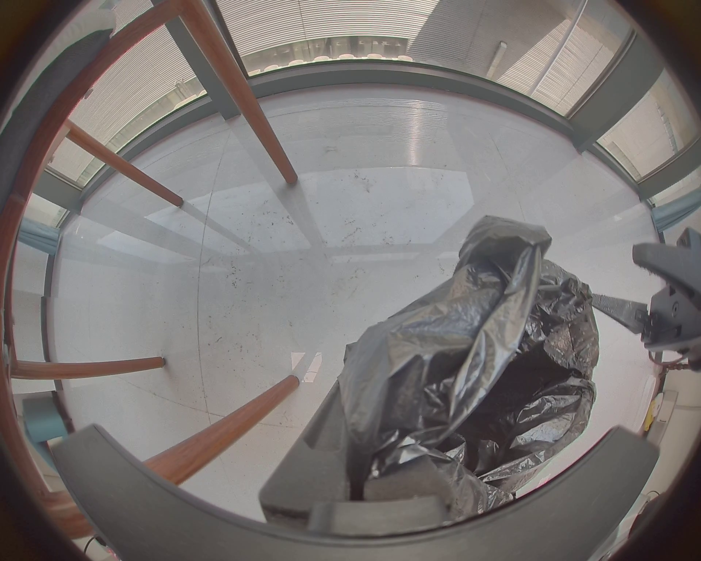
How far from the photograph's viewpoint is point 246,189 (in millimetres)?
383

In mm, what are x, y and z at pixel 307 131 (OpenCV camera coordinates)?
(-106, -376, 396)

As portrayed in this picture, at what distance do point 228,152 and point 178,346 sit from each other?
520mm

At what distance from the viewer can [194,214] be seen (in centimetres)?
38.1

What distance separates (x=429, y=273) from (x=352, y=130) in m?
0.384

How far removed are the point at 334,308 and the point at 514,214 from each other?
478mm

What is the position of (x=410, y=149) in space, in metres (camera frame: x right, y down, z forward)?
(0.143, -0.309, 0.381)

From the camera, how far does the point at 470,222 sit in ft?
1.175

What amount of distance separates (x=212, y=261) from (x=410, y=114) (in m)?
0.619

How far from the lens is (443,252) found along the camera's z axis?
0.352 m

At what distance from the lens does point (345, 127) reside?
39.4cm

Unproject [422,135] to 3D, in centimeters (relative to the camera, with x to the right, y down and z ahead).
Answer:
(18.3, -36.4, 38.6)

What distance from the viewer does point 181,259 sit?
37.2 cm

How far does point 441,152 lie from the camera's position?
1.243ft

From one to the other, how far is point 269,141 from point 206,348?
42.8 centimetres

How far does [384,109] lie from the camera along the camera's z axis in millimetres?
400

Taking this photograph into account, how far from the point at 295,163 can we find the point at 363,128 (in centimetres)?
19.2

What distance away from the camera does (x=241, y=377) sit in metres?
0.338
